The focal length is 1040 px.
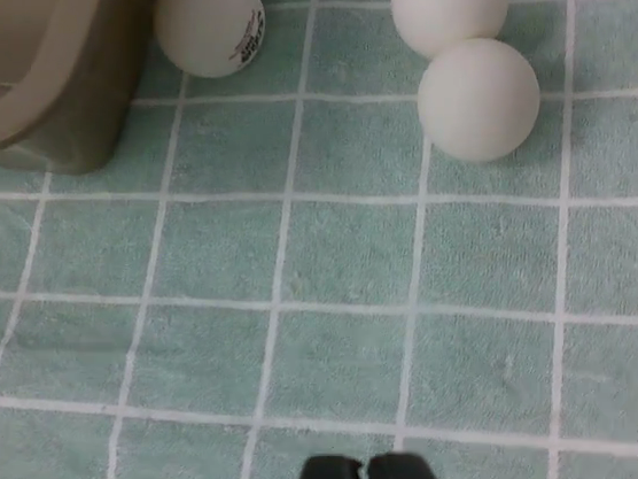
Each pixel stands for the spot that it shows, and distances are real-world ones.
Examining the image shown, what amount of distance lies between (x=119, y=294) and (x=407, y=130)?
12.0 cm

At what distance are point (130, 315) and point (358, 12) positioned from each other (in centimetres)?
14.3

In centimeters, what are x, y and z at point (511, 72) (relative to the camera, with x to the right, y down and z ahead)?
(6.1, -5.3, 33.4)

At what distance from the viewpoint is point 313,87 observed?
1.278 feet

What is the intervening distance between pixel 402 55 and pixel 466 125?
62 millimetres

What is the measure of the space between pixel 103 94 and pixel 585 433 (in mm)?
200

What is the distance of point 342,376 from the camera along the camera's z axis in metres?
0.34

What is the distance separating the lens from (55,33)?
31.1 cm

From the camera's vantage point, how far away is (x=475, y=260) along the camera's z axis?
346mm

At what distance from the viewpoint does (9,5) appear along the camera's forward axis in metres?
0.43

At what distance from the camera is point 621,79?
0.36 metres

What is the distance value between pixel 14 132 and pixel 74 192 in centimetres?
9.9

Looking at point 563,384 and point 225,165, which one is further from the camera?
point 225,165

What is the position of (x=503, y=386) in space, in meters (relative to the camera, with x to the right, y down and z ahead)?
(0.058, 0.047, 0.329)

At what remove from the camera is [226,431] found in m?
0.34

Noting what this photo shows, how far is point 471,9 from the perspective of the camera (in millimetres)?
348

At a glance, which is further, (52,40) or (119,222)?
(119,222)

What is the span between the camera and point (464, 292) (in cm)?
34.3

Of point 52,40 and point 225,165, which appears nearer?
point 52,40

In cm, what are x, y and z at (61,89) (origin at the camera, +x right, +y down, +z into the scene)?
(-7.4, -4.3, 30.3)

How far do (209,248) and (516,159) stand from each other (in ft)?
0.37
